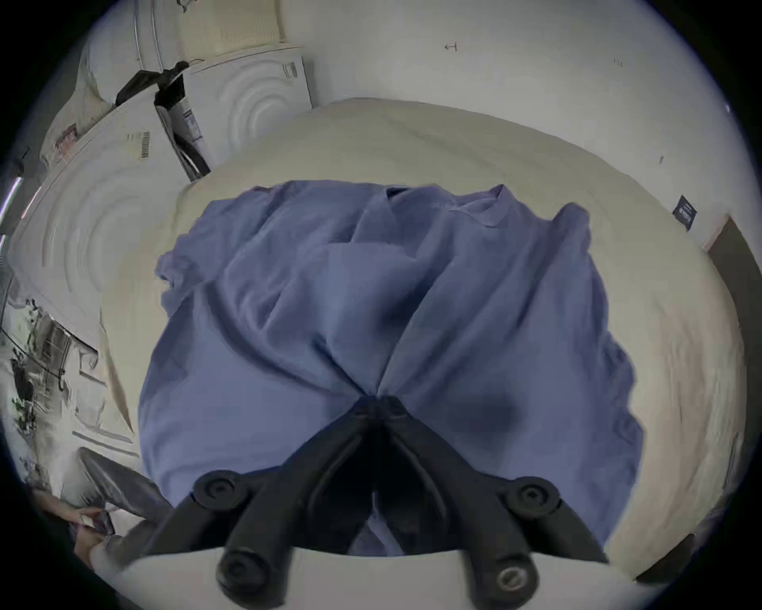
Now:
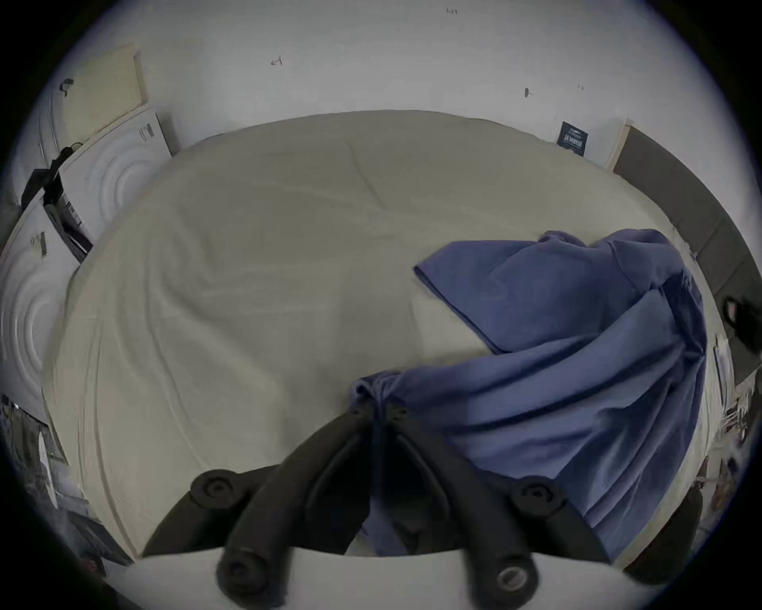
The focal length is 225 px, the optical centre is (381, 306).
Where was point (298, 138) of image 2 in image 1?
[518, 147]
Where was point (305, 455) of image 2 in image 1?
on the gripper
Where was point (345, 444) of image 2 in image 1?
on the gripper
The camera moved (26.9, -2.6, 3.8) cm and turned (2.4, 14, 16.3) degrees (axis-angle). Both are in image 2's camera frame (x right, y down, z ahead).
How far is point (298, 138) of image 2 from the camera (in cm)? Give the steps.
Match in image 1: (518, 147)
Lens distortion: too large to triangulate
Estimated depth: about 36.4 cm
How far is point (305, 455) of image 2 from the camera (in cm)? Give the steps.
Match in image 1: it moves with the camera, so can't triangulate
Estimated depth: about 6.2 cm
